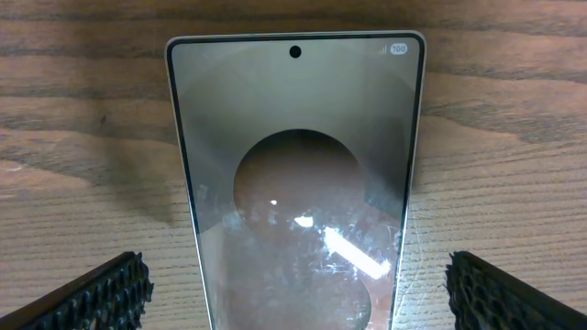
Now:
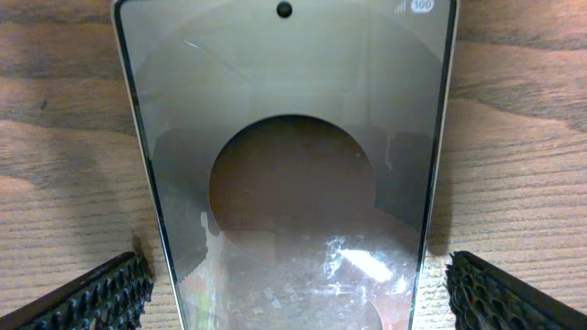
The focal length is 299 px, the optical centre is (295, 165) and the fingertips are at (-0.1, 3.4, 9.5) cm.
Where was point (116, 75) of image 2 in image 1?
[161, 97]
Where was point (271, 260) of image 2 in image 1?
[281, 245]
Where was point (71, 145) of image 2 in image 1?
[122, 151]
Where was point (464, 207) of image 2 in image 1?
[437, 203]
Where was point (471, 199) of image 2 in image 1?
[443, 196]
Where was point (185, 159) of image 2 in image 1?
[216, 163]
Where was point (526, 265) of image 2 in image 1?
[491, 251]
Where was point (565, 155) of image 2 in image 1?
[517, 161]
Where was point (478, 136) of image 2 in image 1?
[447, 146]
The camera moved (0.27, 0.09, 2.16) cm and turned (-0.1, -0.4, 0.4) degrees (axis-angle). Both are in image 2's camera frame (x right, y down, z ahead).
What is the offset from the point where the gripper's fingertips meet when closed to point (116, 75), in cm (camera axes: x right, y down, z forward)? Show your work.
Match in image 1: (161, 97)
Lens distortion: small
Without the rotation = (161, 97) rotated by (0.1, 0.4, -0.4) degrees = (163, 98)
Parallax in x = 163 - 116 = 47 px
Pixels from centre = 163 - 295 = -132 px
Depth = (focal length * move right - pixels from centre * move ahead) / parallax = (299 * 0.27 - (-132) * 2.16) / 47 = (80.73 - (-285.12)) / 47 = 365.85 / 47 = 7.8 cm
Right of the camera = (x - centre x) * depth / focal length = (116 - 295) * 7.8 / 299 = -4.7 cm
Down from the camera = (y - centre y) * depth / focal length = (75 - 165) * 7.8 / 299 = -2.3 cm
Offset = (right, down, depth) - fingertips = (-4.7, -2.3, 7.8) - (-0.1, 3.4, 9.5) = (-4.6, -5.7, -1.7) cm
If I closed now, would that point be between the fingertips? no
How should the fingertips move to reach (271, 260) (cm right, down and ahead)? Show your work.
Match in image 1: (281, 245)
Lens distortion: small, but there's too little parallax to triangulate reliably
Depth by eye ≈ 8.9 cm
Right of the camera = (x - centre x) * depth / focal length = (271 - 295) * 8.9 / 299 = -0.7 cm
Down from the camera = (y - centre y) * depth / focal length = (260 - 165) * 8.9 / 299 = 2.8 cm
Offset = (right, down, depth) - fingertips = (-0.7, 2.8, 8.9) - (-0.1, 3.4, 9.5) = (-0.6, -0.6, -0.6) cm
If I closed now, would that point be between the fingertips? yes
